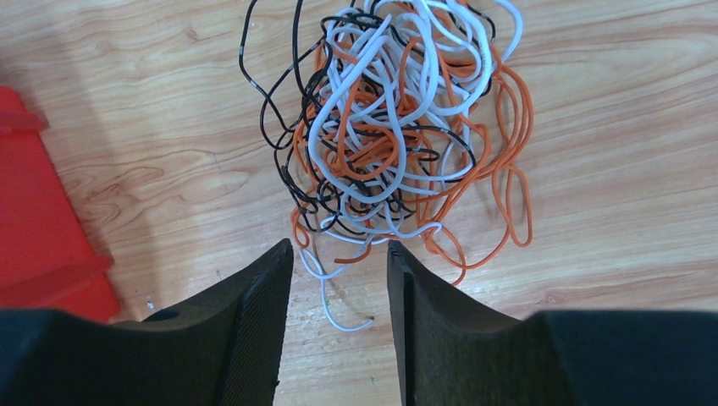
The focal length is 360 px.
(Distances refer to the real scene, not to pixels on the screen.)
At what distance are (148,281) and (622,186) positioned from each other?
0.27m

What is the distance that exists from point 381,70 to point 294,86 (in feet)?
0.27

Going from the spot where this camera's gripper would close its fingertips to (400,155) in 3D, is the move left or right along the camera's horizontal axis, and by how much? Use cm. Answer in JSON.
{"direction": "right", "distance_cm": 2.3}

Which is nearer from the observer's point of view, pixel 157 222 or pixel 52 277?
pixel 52 277

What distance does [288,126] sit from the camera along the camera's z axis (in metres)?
0.20

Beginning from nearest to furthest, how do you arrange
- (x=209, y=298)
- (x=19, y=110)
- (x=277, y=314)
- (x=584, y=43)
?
(x=209, y=298) < (x=277, y=314) < (x=584, y=43) < (x=19, y=110)

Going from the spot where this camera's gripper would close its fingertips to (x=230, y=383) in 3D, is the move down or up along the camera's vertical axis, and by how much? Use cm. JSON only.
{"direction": "down", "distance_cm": 1.9}

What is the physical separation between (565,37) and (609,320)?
18.6cm

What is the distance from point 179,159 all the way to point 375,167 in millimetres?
124

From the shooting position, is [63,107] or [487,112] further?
[63,107]

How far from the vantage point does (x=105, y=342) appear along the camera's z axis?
42 mm

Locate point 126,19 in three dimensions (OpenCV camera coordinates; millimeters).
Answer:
(-126, -100, 198)

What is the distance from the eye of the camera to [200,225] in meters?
0.21

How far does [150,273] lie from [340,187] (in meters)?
0.15

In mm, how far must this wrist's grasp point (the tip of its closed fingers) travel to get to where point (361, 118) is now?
53

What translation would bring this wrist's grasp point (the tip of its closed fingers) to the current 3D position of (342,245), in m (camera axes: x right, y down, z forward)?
(-0.001, 0.005, 0.055)

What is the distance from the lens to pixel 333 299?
0.686 feet

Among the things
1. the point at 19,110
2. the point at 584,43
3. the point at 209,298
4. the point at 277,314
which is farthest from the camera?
the point at 19,110

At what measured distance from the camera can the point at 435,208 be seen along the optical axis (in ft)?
0.63

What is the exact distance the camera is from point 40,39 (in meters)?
0.21

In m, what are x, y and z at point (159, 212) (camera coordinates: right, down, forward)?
(-0.116, 0.007, 0.213)

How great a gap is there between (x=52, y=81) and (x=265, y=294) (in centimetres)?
20.7

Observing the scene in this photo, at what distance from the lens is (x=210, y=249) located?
21.3 centimetres

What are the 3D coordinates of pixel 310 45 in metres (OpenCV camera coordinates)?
(-0.024, -0.081, 0.189)

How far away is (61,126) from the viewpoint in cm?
21.2

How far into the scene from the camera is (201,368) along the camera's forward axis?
0.202 ft
